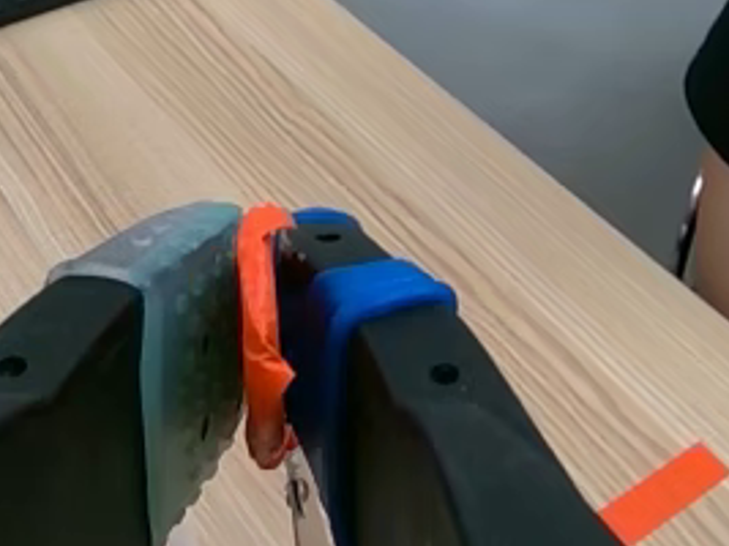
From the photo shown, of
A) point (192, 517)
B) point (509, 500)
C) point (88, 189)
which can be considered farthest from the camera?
point (88, 189)

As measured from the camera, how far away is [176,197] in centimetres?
59.1

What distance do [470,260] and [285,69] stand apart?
0.641 feet

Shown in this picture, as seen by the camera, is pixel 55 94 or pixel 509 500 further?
pixel 55 94

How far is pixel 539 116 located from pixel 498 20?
11.5cm

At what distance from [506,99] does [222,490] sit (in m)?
0.62

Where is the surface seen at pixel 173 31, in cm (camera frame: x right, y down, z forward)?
(-12.6, -15.9, 69.8)

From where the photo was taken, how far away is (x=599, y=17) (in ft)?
3.02

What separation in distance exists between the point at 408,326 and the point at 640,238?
3.477ft

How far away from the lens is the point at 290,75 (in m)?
0.66

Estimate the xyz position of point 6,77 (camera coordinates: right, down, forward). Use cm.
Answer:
(-22.5, -12.3, 66.7)

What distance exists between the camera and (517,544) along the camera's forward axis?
70 millimetres

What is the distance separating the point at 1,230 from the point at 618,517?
0.35 meters

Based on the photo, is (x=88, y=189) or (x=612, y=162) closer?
(x=88, y=189)

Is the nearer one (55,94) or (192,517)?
(192,517)

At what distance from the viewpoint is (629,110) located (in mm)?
992

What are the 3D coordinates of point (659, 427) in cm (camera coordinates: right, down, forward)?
(13.3, 6.9, 48.6)

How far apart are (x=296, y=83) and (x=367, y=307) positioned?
0.57 m

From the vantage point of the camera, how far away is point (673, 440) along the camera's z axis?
48.2 cm

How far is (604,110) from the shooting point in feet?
3.26

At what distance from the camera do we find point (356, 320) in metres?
0.10

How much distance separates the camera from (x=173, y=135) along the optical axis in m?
0.63

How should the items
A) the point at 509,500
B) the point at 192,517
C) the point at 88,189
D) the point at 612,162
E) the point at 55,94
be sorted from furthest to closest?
1. the point at 612,162
2. the point at 55,94
3. the point at 88,189
4. the point at 192,517
5. the point at 509,500
